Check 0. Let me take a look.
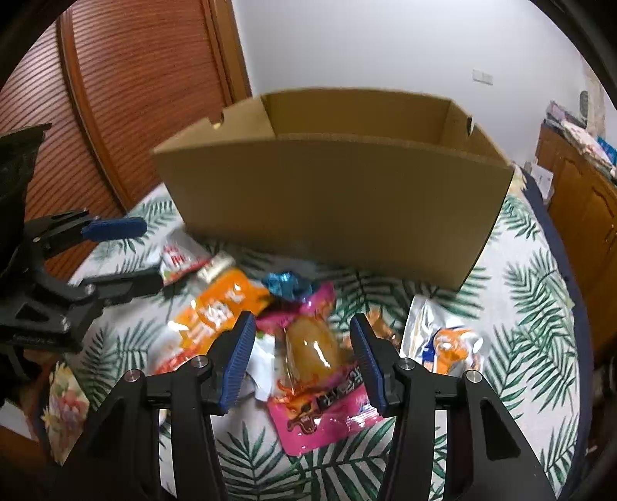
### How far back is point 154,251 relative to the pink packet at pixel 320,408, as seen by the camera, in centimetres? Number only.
15

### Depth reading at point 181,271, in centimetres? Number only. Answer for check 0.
23

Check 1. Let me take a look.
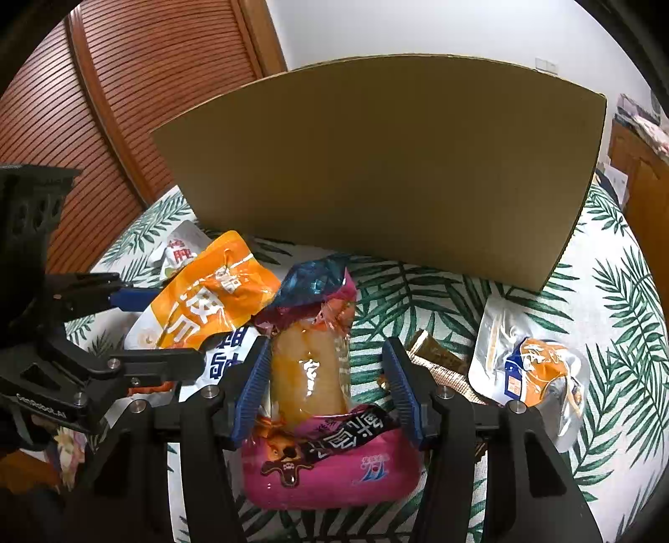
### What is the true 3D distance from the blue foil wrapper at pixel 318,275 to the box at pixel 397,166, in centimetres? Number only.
7

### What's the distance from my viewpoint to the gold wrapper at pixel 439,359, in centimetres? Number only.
11

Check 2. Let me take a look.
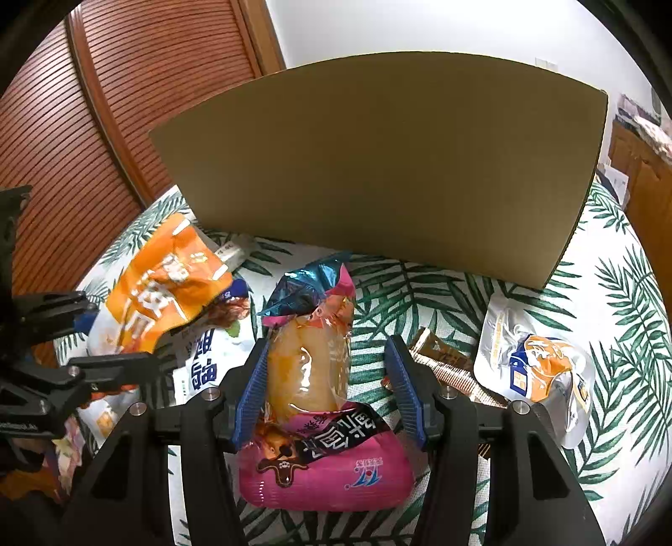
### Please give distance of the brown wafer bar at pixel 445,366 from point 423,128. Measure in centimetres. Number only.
11

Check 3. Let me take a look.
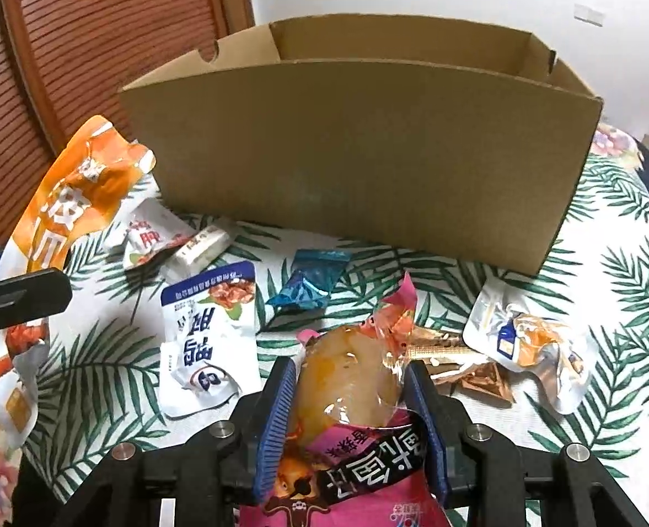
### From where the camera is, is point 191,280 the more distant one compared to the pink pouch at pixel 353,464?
yes

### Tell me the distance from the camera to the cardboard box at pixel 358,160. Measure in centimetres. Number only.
18

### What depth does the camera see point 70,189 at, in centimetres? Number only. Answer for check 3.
12

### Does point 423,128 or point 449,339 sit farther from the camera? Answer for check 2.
point 449,339

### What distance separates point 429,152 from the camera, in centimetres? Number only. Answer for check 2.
10

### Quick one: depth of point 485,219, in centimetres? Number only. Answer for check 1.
11

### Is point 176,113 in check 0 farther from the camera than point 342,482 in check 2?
yes

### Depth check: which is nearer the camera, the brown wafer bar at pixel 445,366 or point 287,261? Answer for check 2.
brown wafer bar at pixel 445,366

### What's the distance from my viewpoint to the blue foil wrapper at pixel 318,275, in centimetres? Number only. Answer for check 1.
13

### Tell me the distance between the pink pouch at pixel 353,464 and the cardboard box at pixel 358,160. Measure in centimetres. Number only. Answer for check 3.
15

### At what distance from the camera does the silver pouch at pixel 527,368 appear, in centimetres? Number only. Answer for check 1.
8

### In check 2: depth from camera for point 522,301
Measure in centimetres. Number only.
12

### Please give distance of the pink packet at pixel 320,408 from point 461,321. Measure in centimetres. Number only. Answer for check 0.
13

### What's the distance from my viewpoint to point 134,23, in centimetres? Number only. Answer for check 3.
65

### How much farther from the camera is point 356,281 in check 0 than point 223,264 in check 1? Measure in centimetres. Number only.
5

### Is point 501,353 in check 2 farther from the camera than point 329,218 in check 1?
no

